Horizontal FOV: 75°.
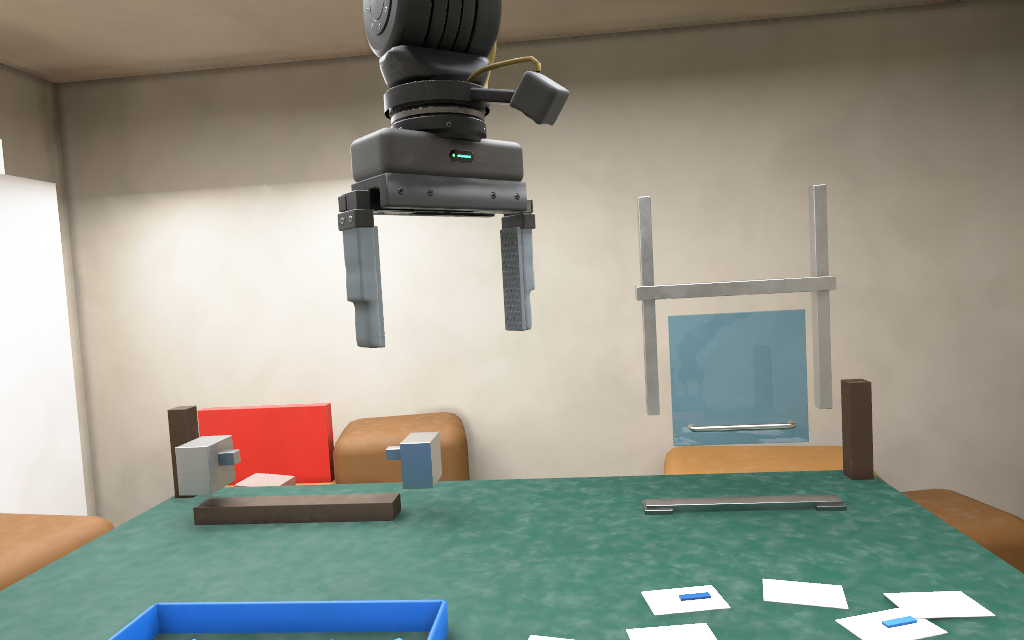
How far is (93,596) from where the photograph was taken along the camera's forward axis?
1.408m

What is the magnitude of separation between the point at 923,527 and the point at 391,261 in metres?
2.316

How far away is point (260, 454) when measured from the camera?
2774 millimetres

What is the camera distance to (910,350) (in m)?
2.944

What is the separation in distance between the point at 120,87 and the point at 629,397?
281.0 centimetres

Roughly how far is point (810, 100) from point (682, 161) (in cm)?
59.7

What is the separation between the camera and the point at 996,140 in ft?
9.372

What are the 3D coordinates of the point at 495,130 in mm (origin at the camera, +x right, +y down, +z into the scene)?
(-75, -859, 3046)

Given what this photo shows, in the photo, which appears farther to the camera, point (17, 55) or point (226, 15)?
point (17, 55)

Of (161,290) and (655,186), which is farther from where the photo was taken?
(161,290)

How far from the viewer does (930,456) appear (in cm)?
296.5

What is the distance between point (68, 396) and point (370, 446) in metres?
1.331

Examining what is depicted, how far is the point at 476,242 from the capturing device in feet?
10.129

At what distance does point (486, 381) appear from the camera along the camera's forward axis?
3.125 meters

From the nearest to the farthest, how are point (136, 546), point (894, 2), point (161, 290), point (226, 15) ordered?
point (136, 546)
point (226, 15)
point (894, 2)
point (161, 290)

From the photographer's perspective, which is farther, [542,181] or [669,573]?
[542,181]

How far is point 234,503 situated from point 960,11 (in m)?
3.357

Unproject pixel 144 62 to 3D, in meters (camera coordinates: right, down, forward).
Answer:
(-1.647, -1.154, 3.012)

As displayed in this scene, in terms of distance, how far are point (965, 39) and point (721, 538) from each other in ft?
8.456

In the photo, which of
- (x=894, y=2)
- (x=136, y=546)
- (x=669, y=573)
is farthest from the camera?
(x=894, y=2)

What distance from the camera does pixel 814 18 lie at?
9.486ft

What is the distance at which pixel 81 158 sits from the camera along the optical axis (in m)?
3.235

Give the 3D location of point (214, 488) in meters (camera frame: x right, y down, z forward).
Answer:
(-0.793, 0.449, 1.792)
